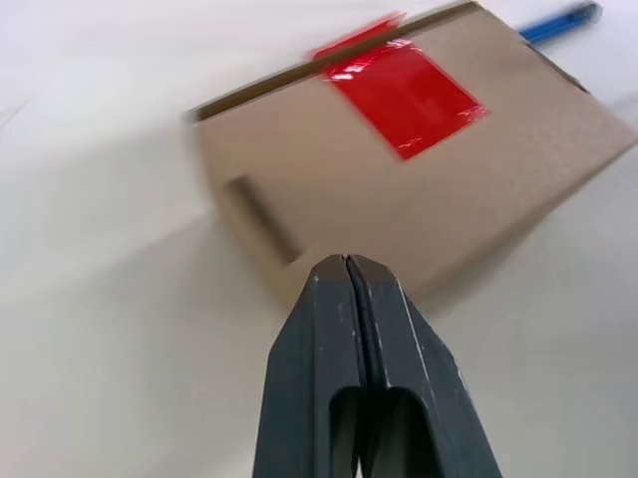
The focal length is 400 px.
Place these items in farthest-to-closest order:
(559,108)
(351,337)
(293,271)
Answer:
(559,108)
(293,271)
(351,337)

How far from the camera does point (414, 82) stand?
0.485ft

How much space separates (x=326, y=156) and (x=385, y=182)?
2.1 centimetres

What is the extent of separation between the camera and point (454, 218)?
119 mm

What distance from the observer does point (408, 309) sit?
0.224 feet

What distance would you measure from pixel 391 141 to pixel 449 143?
0.020 m

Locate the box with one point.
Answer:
(429, 190)

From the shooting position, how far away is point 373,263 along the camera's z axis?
83mm

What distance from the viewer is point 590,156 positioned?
0.137 m

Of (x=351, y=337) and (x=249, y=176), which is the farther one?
(x=249, y=176)

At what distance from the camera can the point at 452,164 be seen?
13.0 cm

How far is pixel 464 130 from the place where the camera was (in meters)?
0.138

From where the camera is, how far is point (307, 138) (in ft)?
0.432

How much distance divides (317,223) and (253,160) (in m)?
0.031

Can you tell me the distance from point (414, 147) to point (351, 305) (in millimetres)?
82

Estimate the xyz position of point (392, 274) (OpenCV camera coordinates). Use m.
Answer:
(0.014, 0.007, 0.077)

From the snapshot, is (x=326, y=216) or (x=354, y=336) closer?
(x=354, y=336)

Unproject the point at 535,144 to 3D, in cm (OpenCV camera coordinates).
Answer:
(7.7, -3.4, 13.8)
